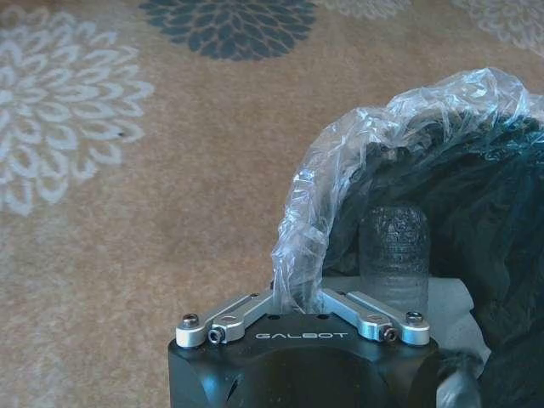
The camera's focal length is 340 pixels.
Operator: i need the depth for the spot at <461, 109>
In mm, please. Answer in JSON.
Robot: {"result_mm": 180}
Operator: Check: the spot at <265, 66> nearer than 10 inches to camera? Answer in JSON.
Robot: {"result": false}
